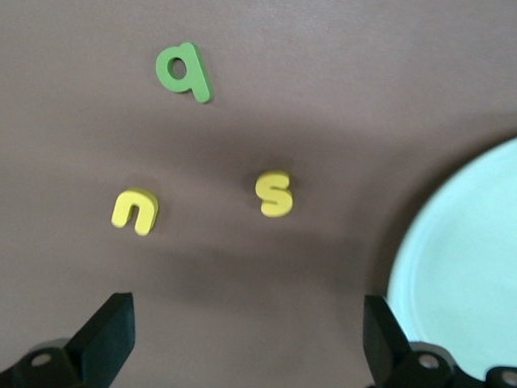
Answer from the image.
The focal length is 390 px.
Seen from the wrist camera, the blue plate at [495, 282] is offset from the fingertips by 14.2 centimeters right.
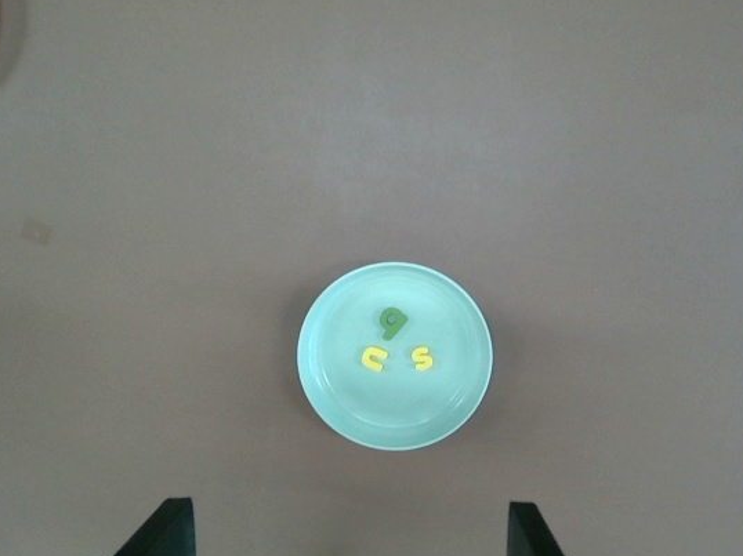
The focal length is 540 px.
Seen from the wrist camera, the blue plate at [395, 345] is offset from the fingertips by 1.9 centimeters right.
